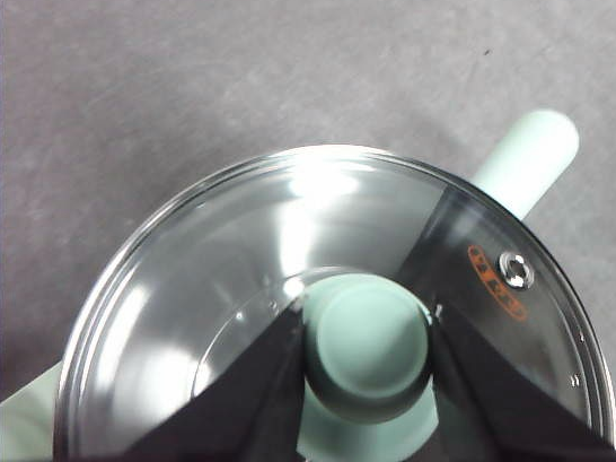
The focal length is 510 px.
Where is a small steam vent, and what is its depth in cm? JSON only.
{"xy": [517, 270], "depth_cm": 17.4}
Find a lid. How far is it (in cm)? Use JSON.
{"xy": [223, 293], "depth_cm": 17.4}
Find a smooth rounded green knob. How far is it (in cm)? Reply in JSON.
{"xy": [368, 340], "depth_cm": 10.5}
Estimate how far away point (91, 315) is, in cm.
14.7
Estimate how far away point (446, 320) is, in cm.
10.6
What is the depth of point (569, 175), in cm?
37.5
